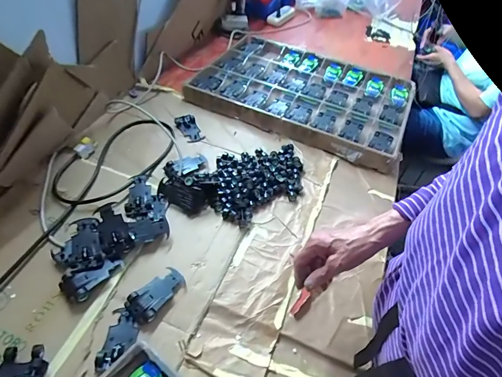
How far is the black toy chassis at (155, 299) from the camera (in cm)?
60.6
